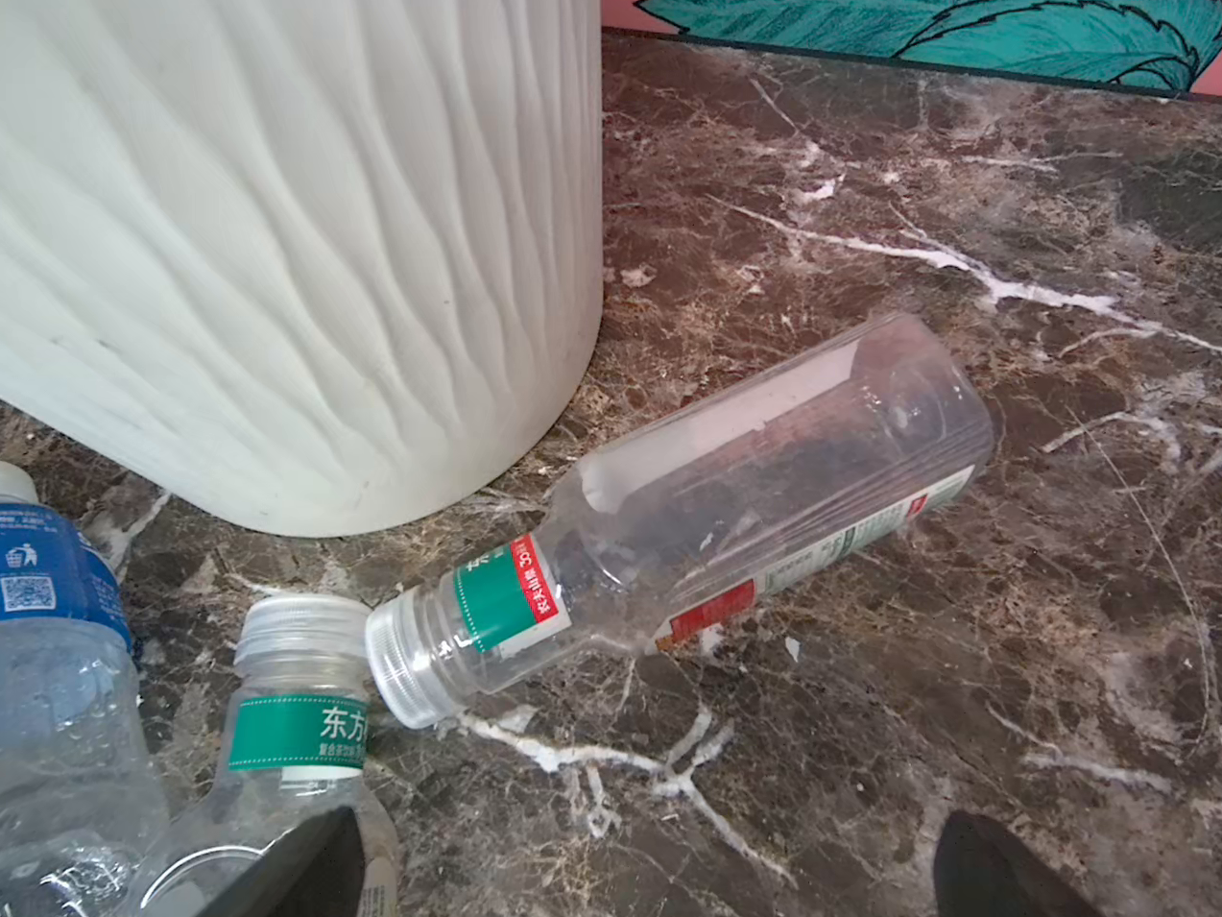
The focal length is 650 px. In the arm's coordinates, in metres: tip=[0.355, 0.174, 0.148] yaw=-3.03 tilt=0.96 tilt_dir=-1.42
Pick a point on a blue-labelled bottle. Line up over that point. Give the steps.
Blue-labelled bottle: pixel (8, 795)
Going straight down, the gripper lands at: (655, 852)
Gap right in the image ≈ -0.159 m
Gap up in the image ≈ 0.013 m
Image right, in the arm's axes = (cos(yaw), sin(yaw)) = (cos(-3.03), sin(-3.03)) = (-0.994, -0.111)
Image up, in the arm's axes = (-sin(yaw), cos(yaw)) = (0.111, -0.994)
Move = gap right * image right + gap up * image up = -0.159 * (-0.994, -0.111) + 0.013 * (0.111, -0.994) = (0.159, 0.005) m
Target = tip + move = (0.355, 0.174) + (0.159, 0.005) = (0.514, 0.179) m
Distance to move = sqrt(0.159^2 + 0.005^2) = 0.159 m
Already lined up (within 0.02 m)? 0.159 >= 0.02, so no
